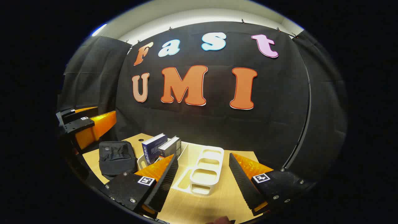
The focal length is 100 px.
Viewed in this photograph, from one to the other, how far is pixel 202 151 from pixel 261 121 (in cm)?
45.5

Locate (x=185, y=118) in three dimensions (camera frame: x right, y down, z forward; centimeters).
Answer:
(-11.1, 2.6, 73.6)

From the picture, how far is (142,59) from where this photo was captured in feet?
2.413

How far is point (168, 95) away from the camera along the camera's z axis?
70.8 cm

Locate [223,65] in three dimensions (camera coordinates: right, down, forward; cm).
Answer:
(14.0, -34.6, 54.4)

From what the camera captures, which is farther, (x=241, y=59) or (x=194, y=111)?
(x=194, y=111)

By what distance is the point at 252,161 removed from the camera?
105 mm

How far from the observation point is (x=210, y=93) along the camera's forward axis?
0.615 m

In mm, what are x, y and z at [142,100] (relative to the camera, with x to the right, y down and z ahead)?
(-550, -152, 839)

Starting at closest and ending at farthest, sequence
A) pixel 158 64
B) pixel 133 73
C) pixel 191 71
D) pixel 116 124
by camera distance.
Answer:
pixel 191 71
pixel 158 64
pixel 133 73
pixel 116 124

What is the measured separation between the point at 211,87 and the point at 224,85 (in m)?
0.089

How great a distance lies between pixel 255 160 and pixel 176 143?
1.756ft

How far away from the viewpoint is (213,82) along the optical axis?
0.591 meters

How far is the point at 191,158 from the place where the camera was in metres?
0.491

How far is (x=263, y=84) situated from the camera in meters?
0.511

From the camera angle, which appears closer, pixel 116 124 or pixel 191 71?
pixel 191 71

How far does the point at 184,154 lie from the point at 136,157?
0.350 meters

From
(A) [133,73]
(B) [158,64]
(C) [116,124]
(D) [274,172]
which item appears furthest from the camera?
(C) [116,124]

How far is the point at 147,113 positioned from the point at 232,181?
3.010ft

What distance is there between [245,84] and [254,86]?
6.5cm

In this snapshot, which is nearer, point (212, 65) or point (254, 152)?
point (212, 65)

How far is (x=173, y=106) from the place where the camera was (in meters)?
0.733

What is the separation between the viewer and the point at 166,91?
0.703 m
